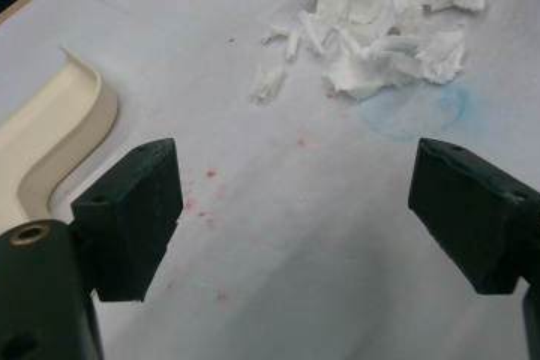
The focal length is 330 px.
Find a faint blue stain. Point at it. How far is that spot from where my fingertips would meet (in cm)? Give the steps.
Where the fingertips would meet: pixel (293, 166), depth ≈ 10.8 cm
Faint blue stain: pixel (410, 113), depth ≈ 14.3 cm
Ahead = object depth - fingertip depth = 14.3 - 10.8 = 3.5 cm
Right of the fingertips ≈ 5.3 cm
Down from the fingertips ≈ -2.5 cm
Straight-line distance = √(ahead² + right² + down²) = √(3.5² + 5.3² + (-2.5)²) = 6.8 cm
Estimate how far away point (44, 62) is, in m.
0.26
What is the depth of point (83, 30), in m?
0.27
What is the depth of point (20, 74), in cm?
26.2
